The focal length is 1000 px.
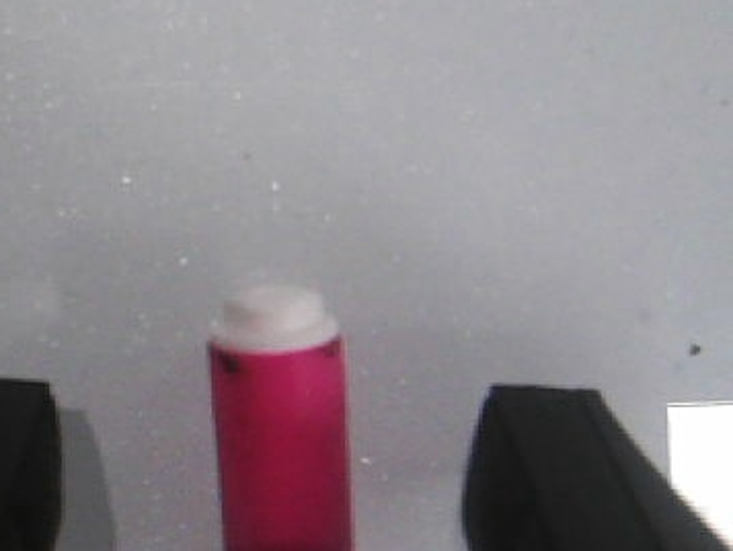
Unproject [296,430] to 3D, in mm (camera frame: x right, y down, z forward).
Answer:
(-8, 18, 118)

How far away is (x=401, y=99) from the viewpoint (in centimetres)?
12.6

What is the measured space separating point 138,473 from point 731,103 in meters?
0.088

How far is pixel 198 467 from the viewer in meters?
0.129

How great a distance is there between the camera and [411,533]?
0.436ft

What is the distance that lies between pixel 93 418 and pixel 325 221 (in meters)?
0.039

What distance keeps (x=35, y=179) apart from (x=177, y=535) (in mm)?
49

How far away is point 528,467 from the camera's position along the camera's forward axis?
10.1 centimetres

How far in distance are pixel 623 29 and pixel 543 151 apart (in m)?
0.018

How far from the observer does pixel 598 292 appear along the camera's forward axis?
13.1cm

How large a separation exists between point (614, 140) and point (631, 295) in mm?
20

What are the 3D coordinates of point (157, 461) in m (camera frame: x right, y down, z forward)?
(-0.027, 0.024, 0.129)

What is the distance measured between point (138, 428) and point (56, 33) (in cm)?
5.1

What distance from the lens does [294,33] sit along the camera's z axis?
124 millimetres

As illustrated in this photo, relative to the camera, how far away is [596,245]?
131 millimetres

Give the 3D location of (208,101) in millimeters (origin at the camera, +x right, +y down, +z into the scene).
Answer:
(-20, -22, 124)

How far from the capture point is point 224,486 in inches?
4.86

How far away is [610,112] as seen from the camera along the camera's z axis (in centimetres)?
12.9
